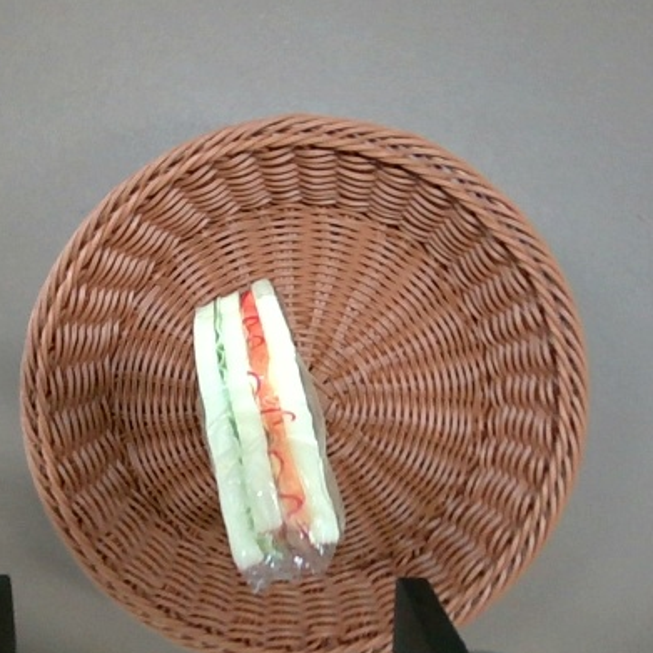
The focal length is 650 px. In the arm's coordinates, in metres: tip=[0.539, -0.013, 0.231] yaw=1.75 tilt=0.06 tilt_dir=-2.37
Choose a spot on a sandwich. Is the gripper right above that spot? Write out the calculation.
Sandwich: at (268, 446)
Where the gripper would land: (237, 465)
Offset right in the image ≈ 0.014 m
Offset up in the image ≈ 0.008 m
Image right, in the arm's axes = (cos(yaw), sin(yaw)) = (cos(1.75), sin(1.75)) = (-0.178, 0.984)
Image up, in the arm's axes = (-sin(yaw), cos(yaw)) = (-0.984, -0.178)
Move = offset right × image right + offset up × image up = 0.014 × (-0.178, 0.984) + 0.008 × (-0.984, -0.178) = (-0.010, 0.012) m
Target = tip + move = (0.539, -0.013) + (-0.010, 0.012) = (0.529, -0.001) m
Distance to move = √((-0.010)² + 0.012²) = 0.016 m
Lined up (within 0.02 m)? 0.016 < 0.02, so yes
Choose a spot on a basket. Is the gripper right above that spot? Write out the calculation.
Basket: at (453, 304)
Where the gripper would land: (237, 465)
Offset right in the image ≈ 0.118 m
Offset up in the image ≈ 0.070 m
Image right, in the arm's axes = (cos(yaw), sin(yaw)) = (cos(1.75), sin(1.75)) = (-0.178, 0.984)
Image up, in the arm's axes = (-sin(yaw), cos(yaw)) = (-0.984, -0.178)
Move = offset right × image right + offset up × image up = 0.118 × (-0.178, 0.984) + 0.070 × (-0.984, -0.178) = (-0.090, 0.104) m
Target = tip + move = (0.539, -0.013) + (-0.090, 0.104) = (0.449, 0.091) m
Distance to move = √((-0.090)² + 0.104²) = 0.138 m
Lined up (within 0.02 m)? 0.138 ≥ 0.02, so no
